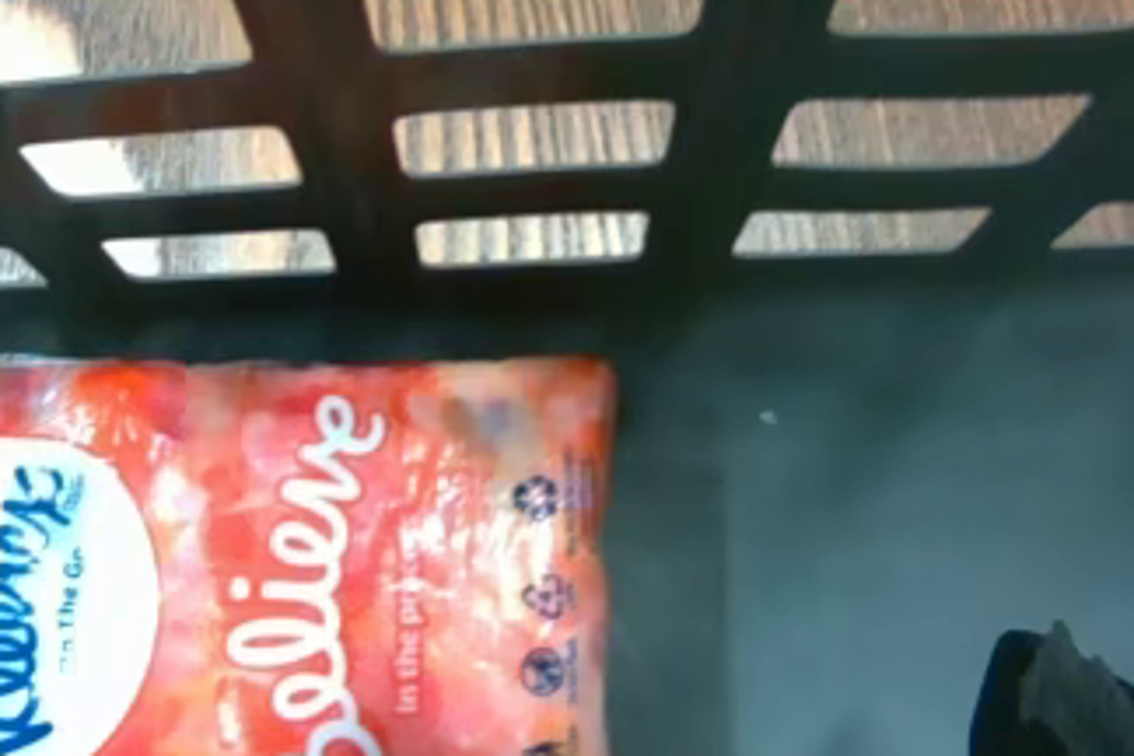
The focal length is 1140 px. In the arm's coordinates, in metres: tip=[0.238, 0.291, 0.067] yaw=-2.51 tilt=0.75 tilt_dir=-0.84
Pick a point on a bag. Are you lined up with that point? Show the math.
Bag: at (274, 617)
Spot straight below the gripper: (415, 692)
Gap right in the picture ≈ -0.015 m
Gap up in the picture ≈ 0.007 m
Picture right, in the arm's axes = (cos(yaw), sin(yaw)) = (cos(-2.51), sin(-2.51)) = (-0.807, -0.590)
Picture up, in the arm's axes = (-sin(yaw), cos(yaw)) = (0.590, -0.807)
Move = gap right × picture right + gap up × picture up = -0.015 × (-0.807, -0.590) + 0.007 × (0.590, -0.807) = (0.016, 0.003) m
Target = tip + move = (0.238, 0.291) + (0.016, 0.003) = (0.254, 0.294) m
Distance to move = √(0.016² + 0.003²) = 0.016 m
Lined up (within 0.02 m)? 0.016 < 0.02, so yes
